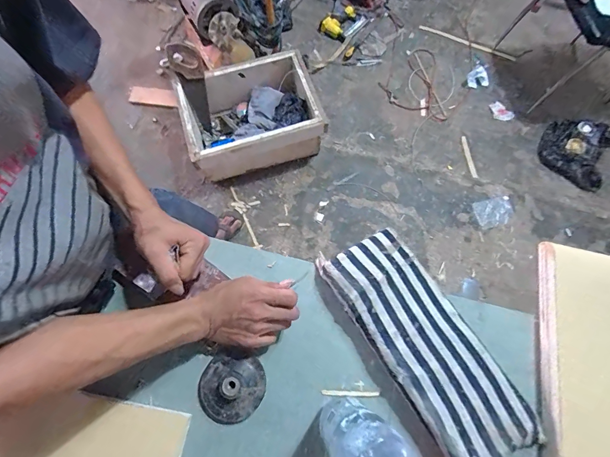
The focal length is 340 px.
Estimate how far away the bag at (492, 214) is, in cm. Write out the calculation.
Endpoints: (473, 217), (512, 206)
Actual span ≈ 17.3 cm
Span in pixels = √((512 - 473)² + (217 - 206)²) = 41 px
Depth = focal length · actual span / span in pixels = 340 · 17.3 / 41 = 143.5 cm
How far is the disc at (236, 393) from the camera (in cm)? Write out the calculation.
Endpoints: (223, 354), (223, 424)
Actual span ≈ 9.1 cm
Span in pixels = 424 - 354 = 70 px
Depth = focal length · actual span / span in pixels = 340 · 9.1 / 70 = 44.2 cm
